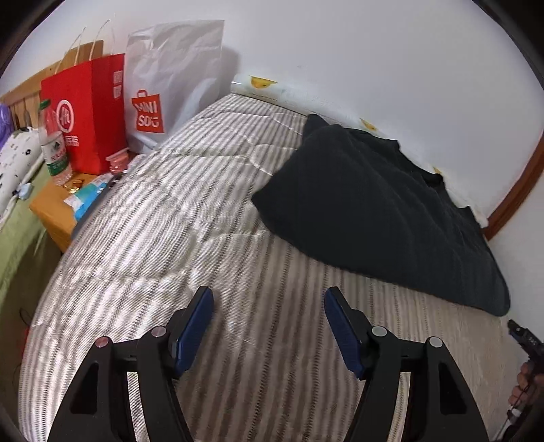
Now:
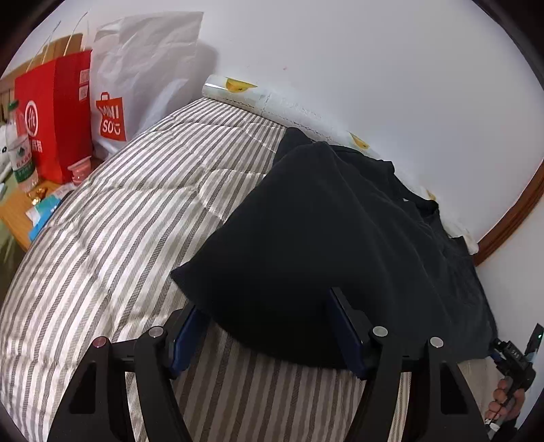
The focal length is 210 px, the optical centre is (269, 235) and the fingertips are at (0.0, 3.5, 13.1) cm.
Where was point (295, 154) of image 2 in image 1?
[317, 135]
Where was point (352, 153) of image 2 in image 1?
[363, 134]
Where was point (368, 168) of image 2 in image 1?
[378, 146]
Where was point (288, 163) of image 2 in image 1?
[312, 141]
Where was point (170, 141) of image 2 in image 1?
[217, 125]
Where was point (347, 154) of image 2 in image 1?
[359, 135]
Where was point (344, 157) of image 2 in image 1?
[357, 137]
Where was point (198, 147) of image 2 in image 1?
[241, 129]
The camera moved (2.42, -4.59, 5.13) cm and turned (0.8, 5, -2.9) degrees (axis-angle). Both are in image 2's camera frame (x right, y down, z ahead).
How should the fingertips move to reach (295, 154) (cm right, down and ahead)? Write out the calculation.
Same point in image 1: (317, 135)
Lens distortion: too large to triangulate
Depth: about 17.6 cm
Right of the camera: about 2.4 cm
Down from the camera: about -7.2 cm
From the fingertips = (right, down, depth) - fingertips = (2.4, -7.2, 17.6) - (0.0, 3.5, 13.1) = (2.4, -10.7, 4.5) cm
If I closed now, would that point be between the fingertips? no
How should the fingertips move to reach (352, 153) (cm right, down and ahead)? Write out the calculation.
Same point in image 1: (363, 134)
Lens distortion: too large to triangulate
Depth: about 29.5 cm
Right of the camera: about 13.1 cm
Down from the camera: about -12.9 cm
From the fingertips = (right, down, depth) - fingertips = (13.1, -12.9, 29.5) - (0.0, 3.5, 13.1) = (13.1, -16.4, 16.4) cm
If I closed now, would that point be between the fingertips? no
